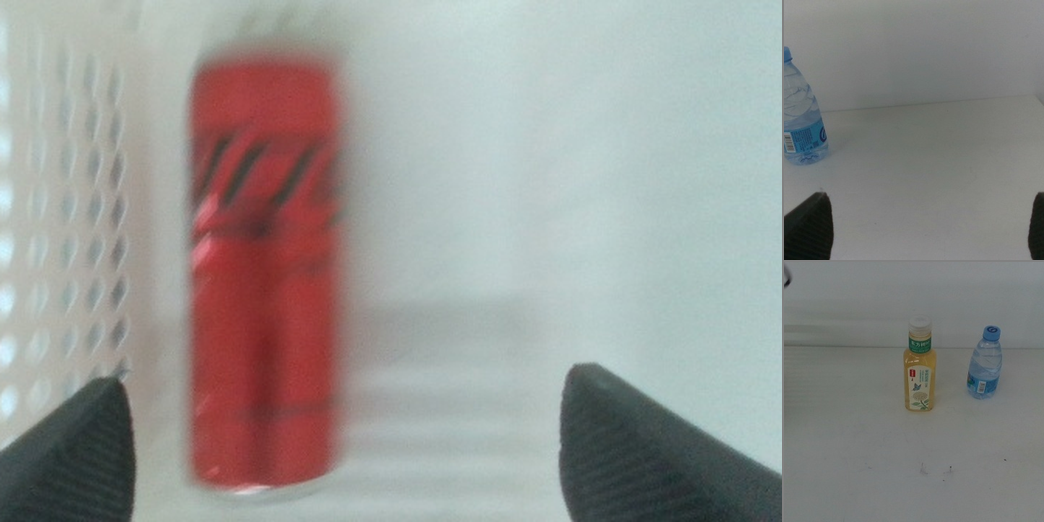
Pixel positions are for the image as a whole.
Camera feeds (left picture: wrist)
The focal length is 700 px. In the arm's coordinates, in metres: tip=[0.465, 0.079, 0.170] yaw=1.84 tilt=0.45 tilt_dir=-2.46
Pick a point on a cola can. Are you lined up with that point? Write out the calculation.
Cola can: at (267, 266)
Where the gripper would land: (416, 328)
Error right in the image ≈ -0.041 m
Error up in the image ≈ 0.026 m
Image right, in the arm's axes = (cos(yaw), sin(yaw)) = (cos(1.84), sin(1.84)) = (-0.266, 0.964)
Image up, in the arm's axes = (-sin(yaw), cos(yaw)) = (-0.964, -0.266)
Move = error right · image right + error up · image up = -0.041 · (-0.266, 0.964) + 0.026 · (-0.964, -0.266) = (-0.014, -0.046) m
Goal = tip + move = (0.465, 0.079) + (-0.014, -0.046) = (0.451, 0.033) m
Distance to move = √((-0.014)² + (-0.046)²) = 0.048 m
Lined up (within 0.02 m)? 0.048 ≥ 0.02, so no
